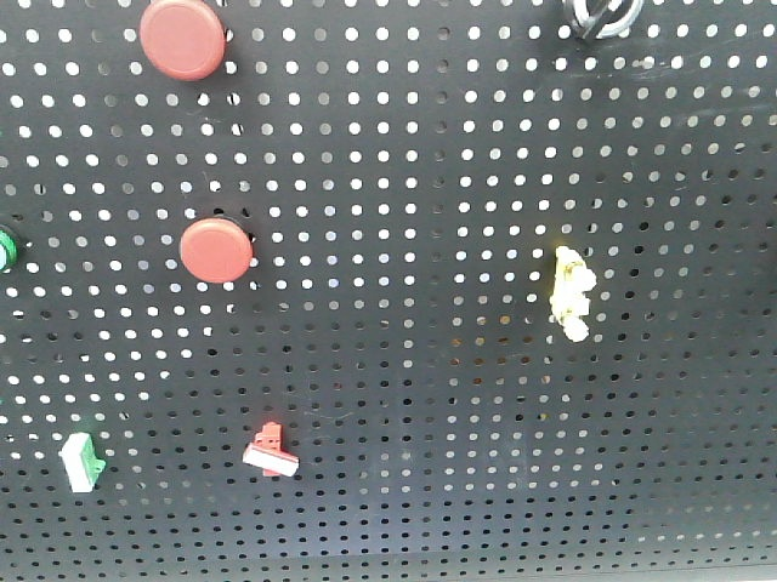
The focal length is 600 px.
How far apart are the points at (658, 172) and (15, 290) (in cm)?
38.8
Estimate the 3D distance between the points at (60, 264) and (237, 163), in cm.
12.5
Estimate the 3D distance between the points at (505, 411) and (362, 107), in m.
0.23
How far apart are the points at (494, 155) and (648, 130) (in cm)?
8.9
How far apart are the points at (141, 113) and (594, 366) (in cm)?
32.4
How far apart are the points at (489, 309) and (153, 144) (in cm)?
22.2
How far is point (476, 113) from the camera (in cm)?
32.7
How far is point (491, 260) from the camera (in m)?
0.37
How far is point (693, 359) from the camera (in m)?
0.41
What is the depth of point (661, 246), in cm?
37.2
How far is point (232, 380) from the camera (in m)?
0.39
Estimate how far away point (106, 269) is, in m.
0.36
